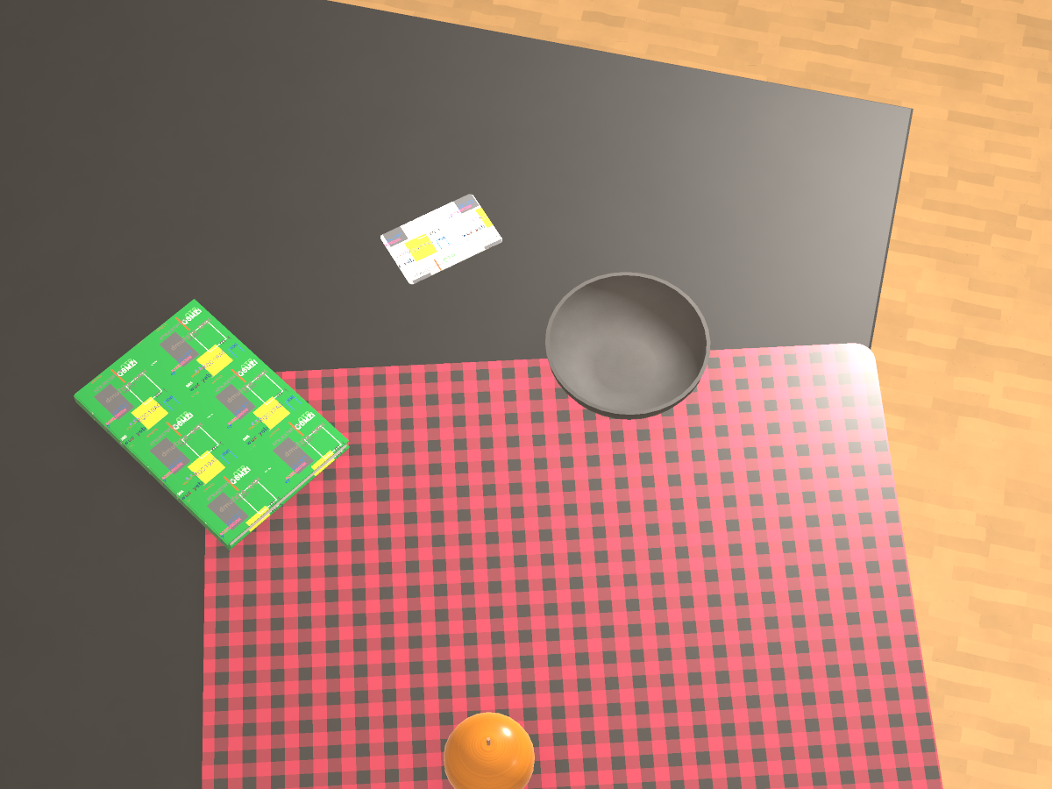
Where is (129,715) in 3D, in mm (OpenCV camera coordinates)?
(-286, 232, 1574)

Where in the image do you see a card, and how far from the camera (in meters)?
(441, 238), 1.773 meters

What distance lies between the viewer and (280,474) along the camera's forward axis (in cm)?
165.4

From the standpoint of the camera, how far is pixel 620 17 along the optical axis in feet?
9.63

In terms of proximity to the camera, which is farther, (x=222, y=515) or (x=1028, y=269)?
(x=1028, y=269)

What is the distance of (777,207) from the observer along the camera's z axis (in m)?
1.79

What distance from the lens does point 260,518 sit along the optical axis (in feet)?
5.40

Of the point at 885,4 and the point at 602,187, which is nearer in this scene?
the point at 602,187

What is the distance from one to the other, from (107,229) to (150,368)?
0.483 ft

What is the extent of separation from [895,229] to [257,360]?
1.28 meters

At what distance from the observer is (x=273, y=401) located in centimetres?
168.4

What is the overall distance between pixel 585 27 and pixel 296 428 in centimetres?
138.0

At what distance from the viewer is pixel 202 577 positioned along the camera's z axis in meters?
1.63

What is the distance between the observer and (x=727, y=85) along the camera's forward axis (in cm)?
184.9

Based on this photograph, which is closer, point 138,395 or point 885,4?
point 138,395

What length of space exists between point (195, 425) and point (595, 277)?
0.33 meters

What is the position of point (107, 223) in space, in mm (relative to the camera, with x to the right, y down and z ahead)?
(-342, -140, 1780)

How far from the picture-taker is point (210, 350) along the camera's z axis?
1706 mm
